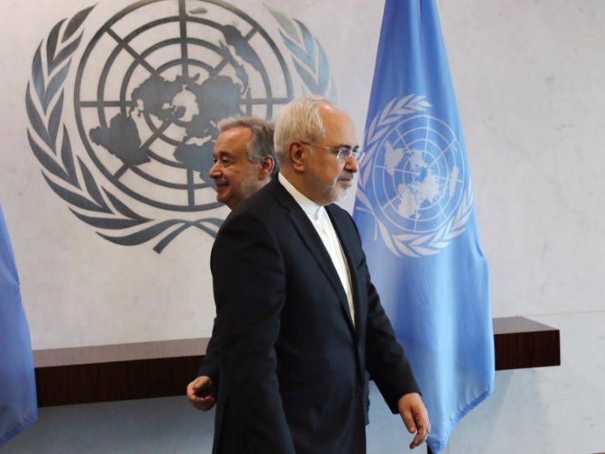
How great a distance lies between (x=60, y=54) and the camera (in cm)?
286

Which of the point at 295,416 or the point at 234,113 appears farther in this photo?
the point at 234,113

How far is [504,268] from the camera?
334cm

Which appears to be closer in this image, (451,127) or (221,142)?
(221,142)

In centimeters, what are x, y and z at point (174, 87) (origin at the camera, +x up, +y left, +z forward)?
(57, 53, 295)

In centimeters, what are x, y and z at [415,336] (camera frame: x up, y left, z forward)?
(-41, -43, 273)

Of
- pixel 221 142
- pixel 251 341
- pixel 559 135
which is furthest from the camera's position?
pixel 559 135

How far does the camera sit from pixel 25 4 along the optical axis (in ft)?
9.26

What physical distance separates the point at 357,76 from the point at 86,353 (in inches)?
63.9

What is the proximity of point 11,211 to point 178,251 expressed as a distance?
0.68 metres

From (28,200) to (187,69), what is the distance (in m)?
0.83

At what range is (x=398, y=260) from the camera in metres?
2.76

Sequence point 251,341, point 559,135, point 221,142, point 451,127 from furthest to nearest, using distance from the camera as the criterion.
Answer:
point 559,135 > point 451,127 > point 221,142 > point 251,341

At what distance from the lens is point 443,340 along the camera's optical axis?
9.00 ft

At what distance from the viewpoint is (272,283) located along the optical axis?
1.62m

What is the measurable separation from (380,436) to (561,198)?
1.39 meters

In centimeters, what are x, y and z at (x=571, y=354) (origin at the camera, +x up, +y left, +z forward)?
(-60, -128, 345)

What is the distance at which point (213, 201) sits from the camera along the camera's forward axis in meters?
3.01

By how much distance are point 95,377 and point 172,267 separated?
55 centimetres

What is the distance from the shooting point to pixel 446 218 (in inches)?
109

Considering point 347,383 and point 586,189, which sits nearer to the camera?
point 347,383

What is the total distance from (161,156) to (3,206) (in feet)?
2.14

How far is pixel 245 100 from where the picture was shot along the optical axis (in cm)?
301
